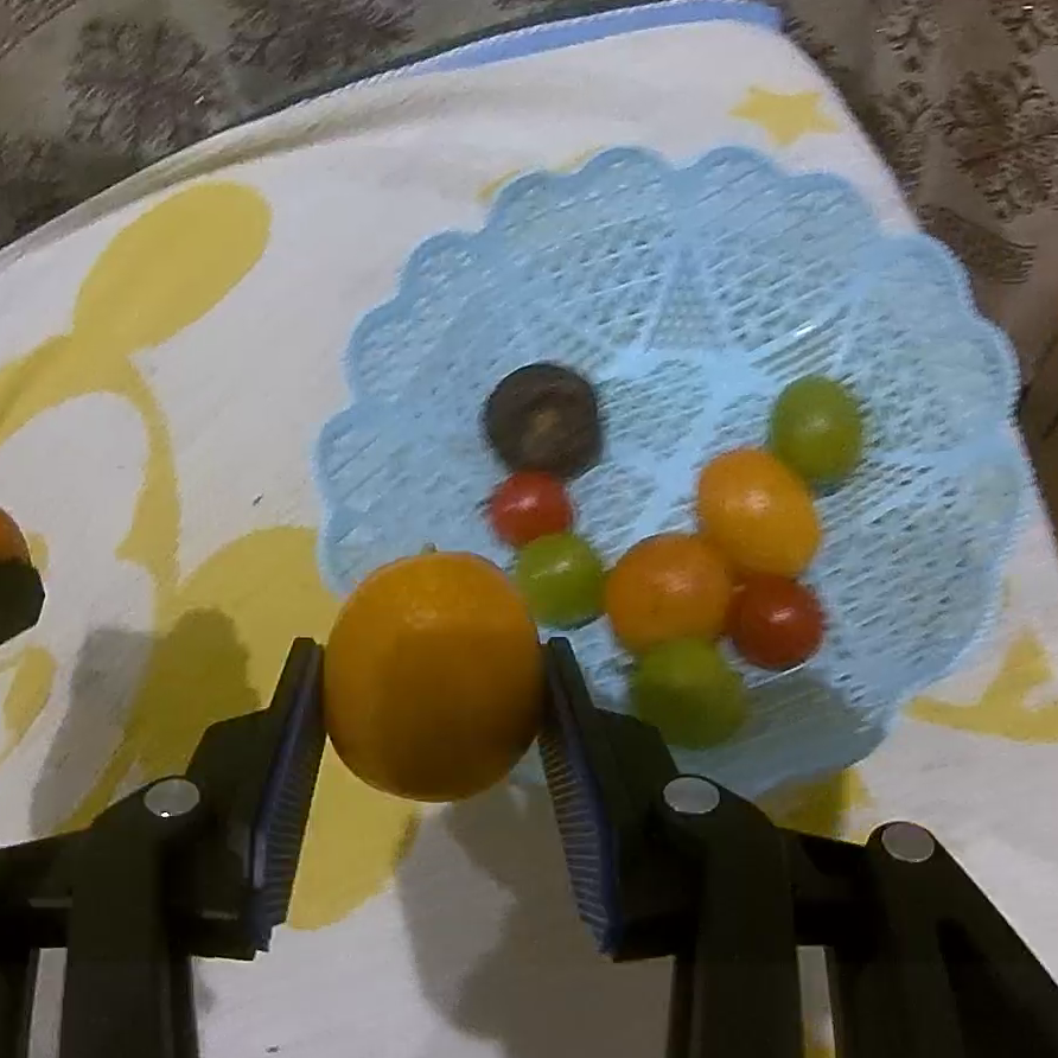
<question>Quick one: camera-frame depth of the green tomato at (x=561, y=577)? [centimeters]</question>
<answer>~21.5 centimeters</answer>
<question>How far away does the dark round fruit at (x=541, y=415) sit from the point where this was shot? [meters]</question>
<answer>~0.240 meters</answer>
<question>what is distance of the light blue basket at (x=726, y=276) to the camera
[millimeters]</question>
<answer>~247 millimeters</answer>
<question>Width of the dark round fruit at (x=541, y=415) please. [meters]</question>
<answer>~0.039 meters</answer>
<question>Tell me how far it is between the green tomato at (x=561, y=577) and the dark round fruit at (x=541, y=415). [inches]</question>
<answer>~2.2 inches</answer>
